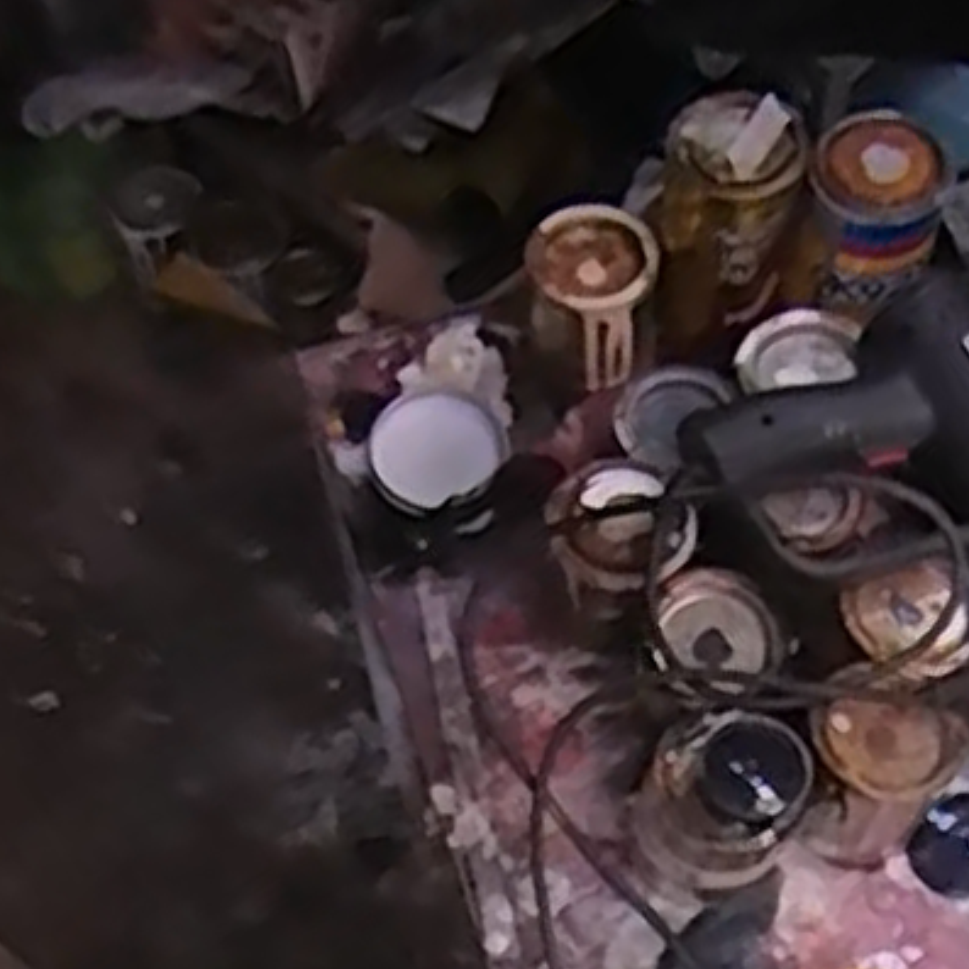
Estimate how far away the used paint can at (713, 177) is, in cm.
83.0
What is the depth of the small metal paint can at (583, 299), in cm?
88.6
